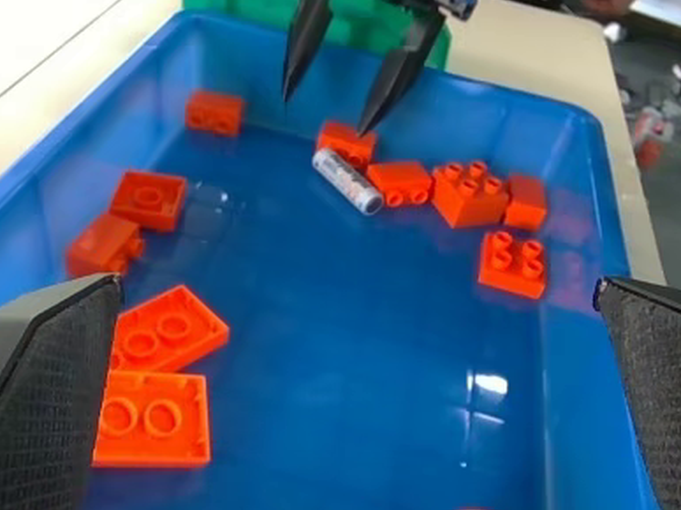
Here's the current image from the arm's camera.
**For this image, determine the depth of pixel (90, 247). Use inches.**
Pixel (90, 247) sits about 10.7 in away.

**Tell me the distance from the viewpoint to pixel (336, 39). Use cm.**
Looks like 37.6 cm.

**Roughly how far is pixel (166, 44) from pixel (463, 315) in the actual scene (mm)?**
Estimated: 191 mm.

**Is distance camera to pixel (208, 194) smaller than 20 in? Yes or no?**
yes

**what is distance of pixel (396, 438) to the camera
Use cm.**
Close to 25.2 cm.

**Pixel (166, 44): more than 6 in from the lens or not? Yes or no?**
yes

